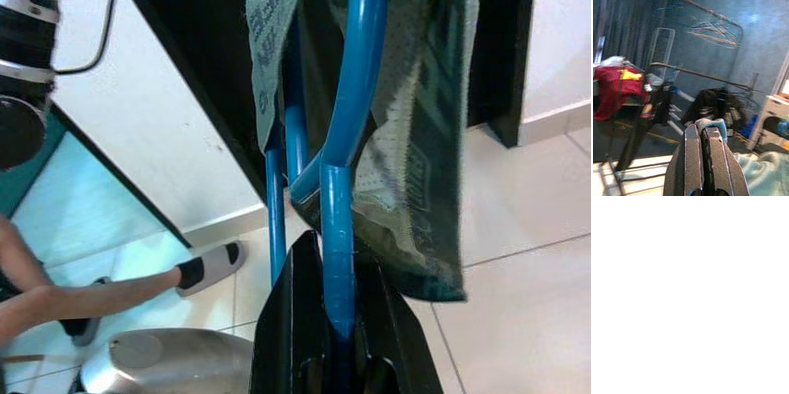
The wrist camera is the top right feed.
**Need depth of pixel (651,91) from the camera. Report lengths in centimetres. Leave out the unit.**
110.7

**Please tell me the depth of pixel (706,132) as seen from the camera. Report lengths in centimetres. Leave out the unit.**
9.0

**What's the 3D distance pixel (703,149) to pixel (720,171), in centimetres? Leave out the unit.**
1.4

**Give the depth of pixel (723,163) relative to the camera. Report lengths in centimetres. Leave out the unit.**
7.4

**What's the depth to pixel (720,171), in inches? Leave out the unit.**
2.8

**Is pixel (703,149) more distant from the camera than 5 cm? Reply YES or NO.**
YES

